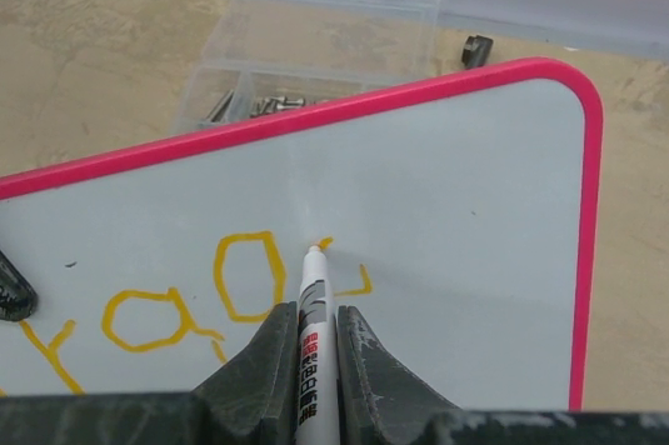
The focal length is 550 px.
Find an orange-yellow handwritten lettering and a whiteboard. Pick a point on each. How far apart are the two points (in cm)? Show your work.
Orange-yellow handwritten lettering: at (264, 236), depth: about 19.1 cm
Whiteboard: at (433, 171), depth: about 18.7 cm
Difference in the image plane: about 6.3 cm
Depth difference = 19.1 - 18.7 = 0.4 cm
Straight-line distance = sqrt(difference in the image plane^2 + depth difference^2) = sqrt(6.3^2 + 0.4^2) = 6.3 cm
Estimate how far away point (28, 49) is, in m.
0.56
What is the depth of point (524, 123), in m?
0.18
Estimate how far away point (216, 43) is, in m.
0.53
